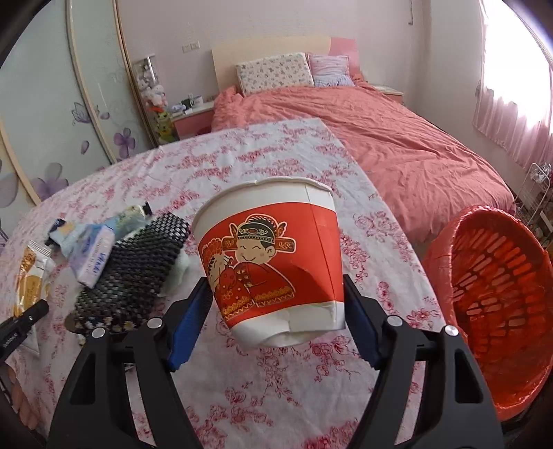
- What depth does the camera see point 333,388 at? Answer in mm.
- About 99 millimetres.
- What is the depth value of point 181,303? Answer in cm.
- About 8.9 centimetres.
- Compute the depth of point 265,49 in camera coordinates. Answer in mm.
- About 1530 millimetres.
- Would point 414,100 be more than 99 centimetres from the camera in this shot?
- Yes.
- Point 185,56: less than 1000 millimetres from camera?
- No.
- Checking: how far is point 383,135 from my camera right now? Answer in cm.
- About 88.7 centimetres.
